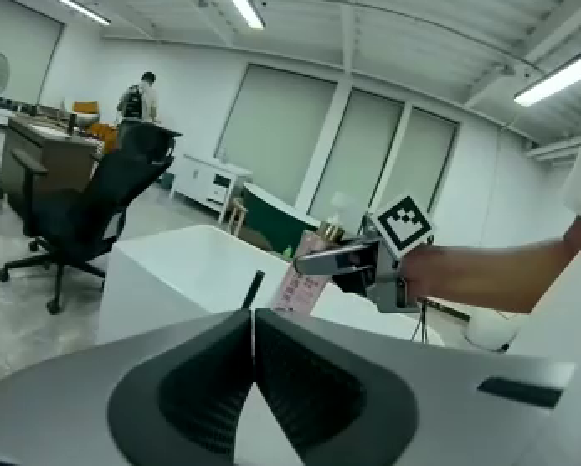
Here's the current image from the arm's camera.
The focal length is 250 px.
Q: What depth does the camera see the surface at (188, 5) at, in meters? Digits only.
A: 2.59
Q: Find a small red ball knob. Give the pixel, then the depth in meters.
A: small red ball knob not visible
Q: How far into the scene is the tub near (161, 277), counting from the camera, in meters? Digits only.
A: 0.82
